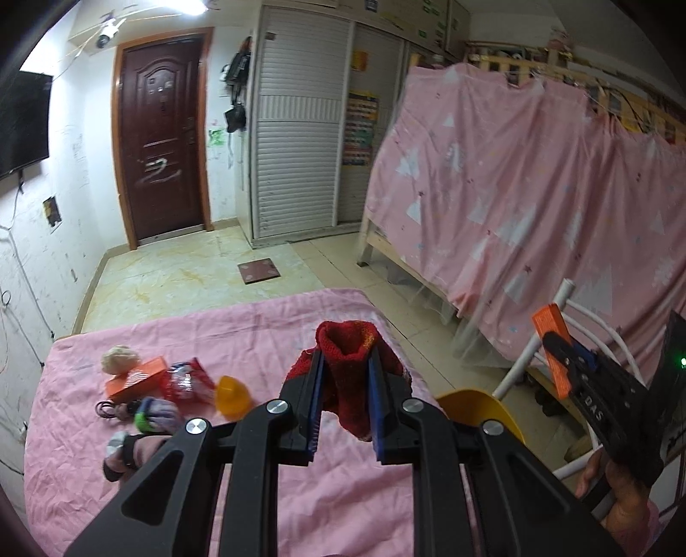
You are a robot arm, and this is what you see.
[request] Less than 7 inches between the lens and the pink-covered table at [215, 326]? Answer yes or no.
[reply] No
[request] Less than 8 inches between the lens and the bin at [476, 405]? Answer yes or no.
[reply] No
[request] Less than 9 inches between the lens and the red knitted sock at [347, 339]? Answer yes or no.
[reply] Yes
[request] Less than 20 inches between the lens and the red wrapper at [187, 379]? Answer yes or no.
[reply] Yes
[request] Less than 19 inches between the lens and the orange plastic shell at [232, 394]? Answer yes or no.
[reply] Yes
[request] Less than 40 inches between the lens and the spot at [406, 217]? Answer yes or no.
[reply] No
